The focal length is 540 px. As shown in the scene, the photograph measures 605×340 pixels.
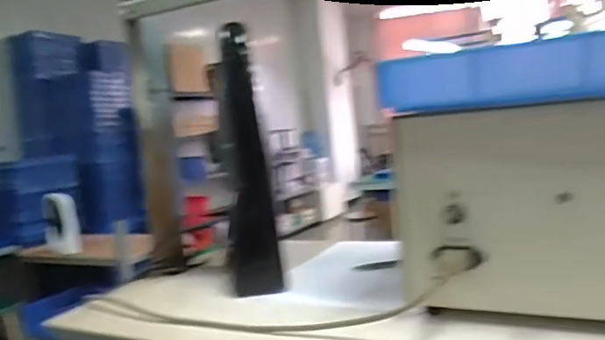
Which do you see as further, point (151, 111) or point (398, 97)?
point (151, 111)

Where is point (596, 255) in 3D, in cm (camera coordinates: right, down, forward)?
(25.2, 7.3, 46.2)

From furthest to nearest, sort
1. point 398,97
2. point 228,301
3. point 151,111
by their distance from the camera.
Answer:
point 151,111, point 228,301, point 398,97

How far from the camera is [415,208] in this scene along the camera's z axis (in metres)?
0.505

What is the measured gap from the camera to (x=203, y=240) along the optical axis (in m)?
0.827

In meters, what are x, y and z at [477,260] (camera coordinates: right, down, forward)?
(0.154, 0.080, 0.474)

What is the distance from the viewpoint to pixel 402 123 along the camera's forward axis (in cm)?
49.5

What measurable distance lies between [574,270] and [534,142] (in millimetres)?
117

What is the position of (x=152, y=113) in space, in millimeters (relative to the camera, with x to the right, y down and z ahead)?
(-213, -80, 762)

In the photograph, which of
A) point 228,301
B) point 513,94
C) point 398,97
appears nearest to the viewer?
point 513,94

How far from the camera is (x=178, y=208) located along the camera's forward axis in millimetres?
794

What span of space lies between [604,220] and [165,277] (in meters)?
0.541

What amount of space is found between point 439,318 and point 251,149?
10.89 inches

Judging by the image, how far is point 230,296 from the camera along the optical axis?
64.2 cm

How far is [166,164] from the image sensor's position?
30.33 inches

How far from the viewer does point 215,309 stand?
0.598 m

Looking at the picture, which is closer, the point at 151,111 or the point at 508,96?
the point at 508,96

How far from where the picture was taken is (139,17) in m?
0.737

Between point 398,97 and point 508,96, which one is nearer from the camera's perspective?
point 508,96

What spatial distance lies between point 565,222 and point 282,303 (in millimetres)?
301

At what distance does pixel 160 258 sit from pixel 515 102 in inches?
20.96

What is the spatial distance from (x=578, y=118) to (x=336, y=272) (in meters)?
0.342

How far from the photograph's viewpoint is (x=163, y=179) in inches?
30.50
